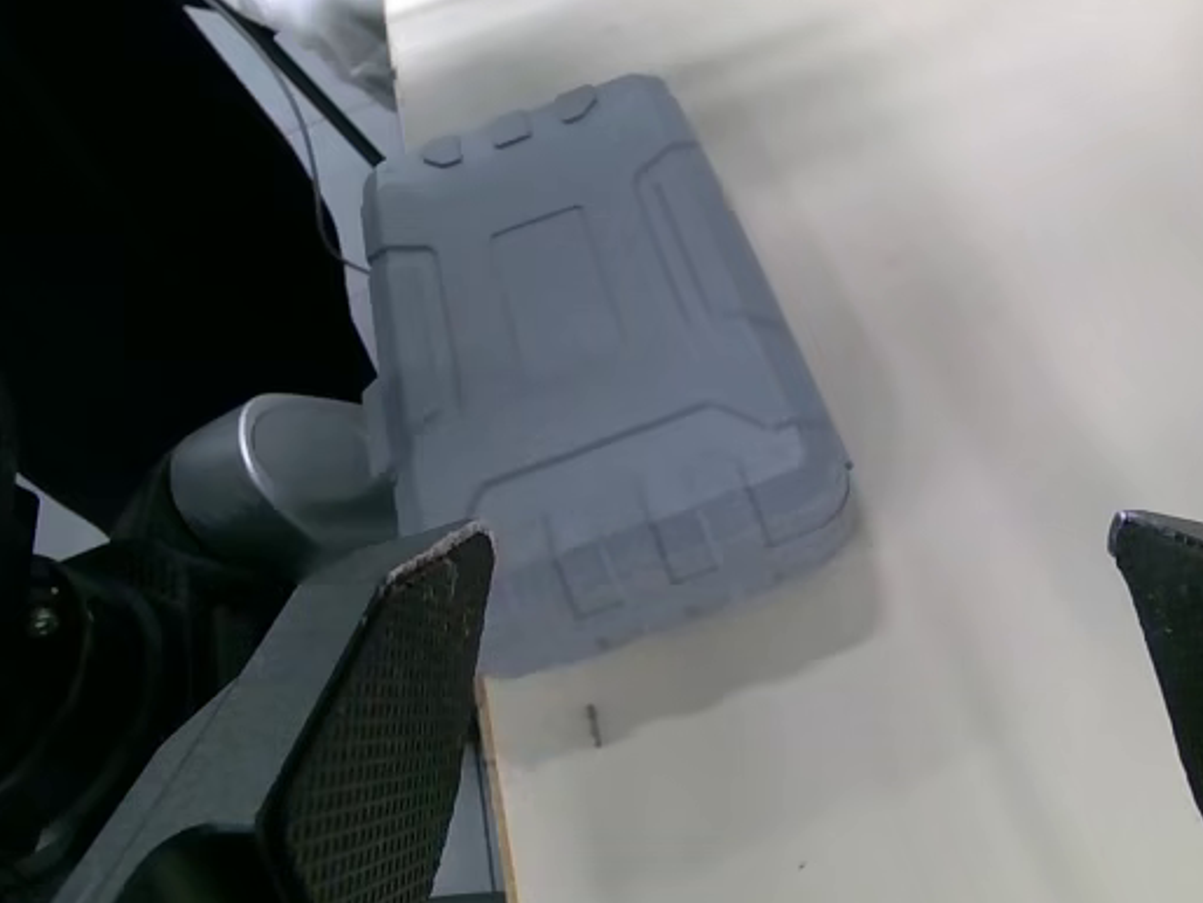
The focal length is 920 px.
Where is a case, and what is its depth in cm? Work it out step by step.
Pixel: (595, 380)
Edges: (392, 461), (768, 288)
Apparent span = sqrt((768 - 392)^2 + (461 - 288)^2) = 414 px
Actual span: about 11.2 cm
Depth = focal length * actual span / apparent span = 920 * 11.2 / 414 = 24.9 cm
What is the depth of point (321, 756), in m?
0.062
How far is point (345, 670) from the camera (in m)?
0.066
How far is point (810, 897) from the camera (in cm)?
21.2
